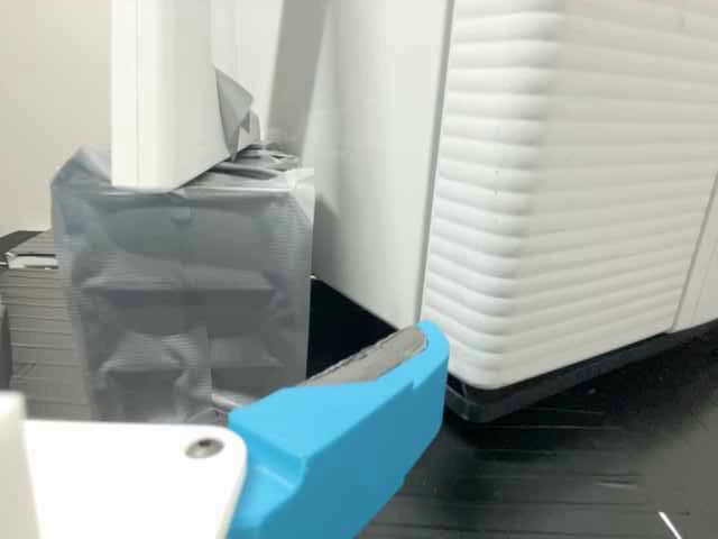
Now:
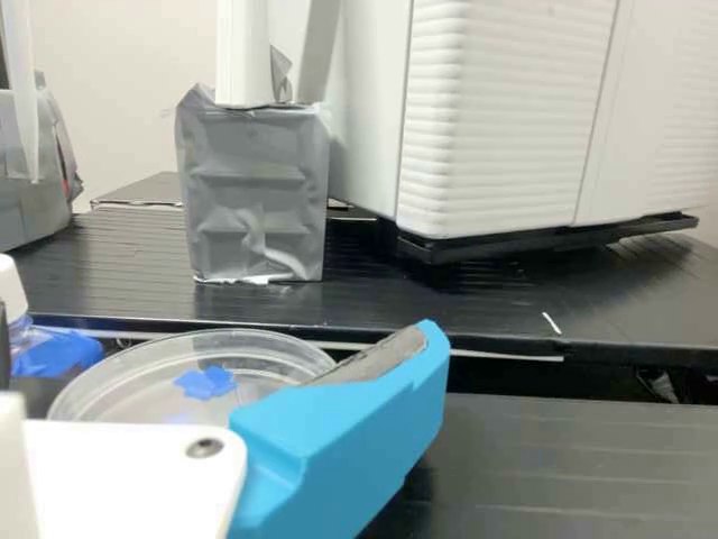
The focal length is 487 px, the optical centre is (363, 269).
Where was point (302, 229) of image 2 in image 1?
[271, 361]
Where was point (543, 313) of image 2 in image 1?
[659, 513]
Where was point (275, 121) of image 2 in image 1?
[221, 204]
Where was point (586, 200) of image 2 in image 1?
[691, 301]
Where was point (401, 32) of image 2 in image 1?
[427, 57]
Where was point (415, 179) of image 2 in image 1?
[453, 293]
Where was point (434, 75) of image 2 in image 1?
[493, 137]
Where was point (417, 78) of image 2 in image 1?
[458, 136]
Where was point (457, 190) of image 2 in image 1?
[522, 318]
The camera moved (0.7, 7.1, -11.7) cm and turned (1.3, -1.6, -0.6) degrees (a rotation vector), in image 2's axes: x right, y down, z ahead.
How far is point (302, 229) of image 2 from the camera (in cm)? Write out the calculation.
In image 1: (271, 361)
Lens distortion: small
Corrected for the turn = (271, 361) rotated by (-1.3, 1.6, 0.6) degrees = (284, 371)
Shift in y = 371 - 229 = 142 px
Pixels from centre = 371 - 269 = 102 px
Depth = (focal length * move down - pixels from centre * move ahead) / shift = (487 * 7.1 - 102 * (-11.7)) / 142 = (3457.7 - (-1193.4)) / 142 = 4651.1 / 142 = 32.8 cm
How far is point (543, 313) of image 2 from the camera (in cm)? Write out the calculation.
In image 1: (659, 513)
Lens distortion: small
Corrected for the turn = (659, 513) rotated by (-1.3, 1.6, 0.6) degrees = (679, 535)
Shift in y = 535 - 313 = 222 px
Pixels from centre = 535 - 269 = 266 px
Depth = (focal length * move down - pixels from centre * move ahead) / shift = (487 * 7.1 - 266 * (-11.7)) / 222 = (3457.7 - (-3112.2)) / 222 = 6569.9 / 222 = 29.6 cm
